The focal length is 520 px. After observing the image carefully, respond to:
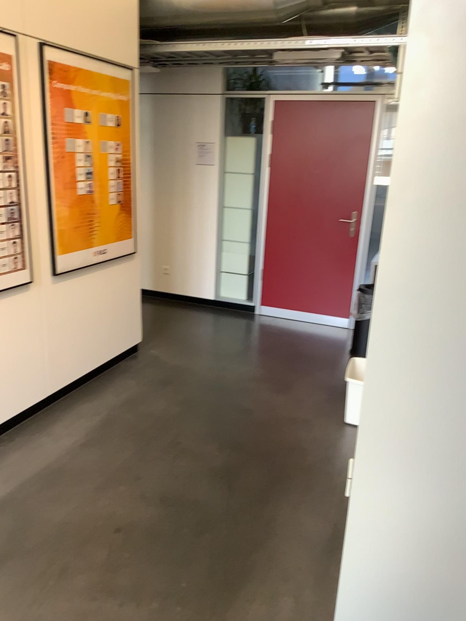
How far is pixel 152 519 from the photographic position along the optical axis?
2.34m

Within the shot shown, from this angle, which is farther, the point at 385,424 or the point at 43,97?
the point at 43,97

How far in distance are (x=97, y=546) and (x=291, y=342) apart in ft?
9.09

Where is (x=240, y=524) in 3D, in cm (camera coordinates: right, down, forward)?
(4, 100, 234)

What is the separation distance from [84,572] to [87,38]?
2.91 metres

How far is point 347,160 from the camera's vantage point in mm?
4773

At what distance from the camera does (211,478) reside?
2.66m

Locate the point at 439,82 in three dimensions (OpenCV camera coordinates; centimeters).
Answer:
(34, -36, 84)

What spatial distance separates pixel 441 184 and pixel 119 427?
2626mm

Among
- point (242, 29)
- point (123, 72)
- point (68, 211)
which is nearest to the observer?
point (68, 211)

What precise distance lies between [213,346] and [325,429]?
4.77 feet

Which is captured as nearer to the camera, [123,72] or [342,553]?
[342,553]

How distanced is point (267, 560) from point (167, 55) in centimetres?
402

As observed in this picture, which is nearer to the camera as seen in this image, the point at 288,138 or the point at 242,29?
the point at 242,29

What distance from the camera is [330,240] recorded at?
4953 millimetres

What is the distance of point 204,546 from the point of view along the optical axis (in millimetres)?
2197

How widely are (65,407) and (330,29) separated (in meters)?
3.43

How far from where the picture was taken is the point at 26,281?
2.96 metres

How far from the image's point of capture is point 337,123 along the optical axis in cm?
474

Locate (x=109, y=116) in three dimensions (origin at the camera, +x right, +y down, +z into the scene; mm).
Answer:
(-818, -1248, 3438)

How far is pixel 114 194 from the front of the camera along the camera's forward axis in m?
3.61

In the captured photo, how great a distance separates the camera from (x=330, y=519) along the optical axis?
2.41 m

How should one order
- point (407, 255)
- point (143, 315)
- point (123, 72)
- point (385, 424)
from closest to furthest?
point (407, 255) → point (385, 424) → point (123, 72) → point (143, 315)
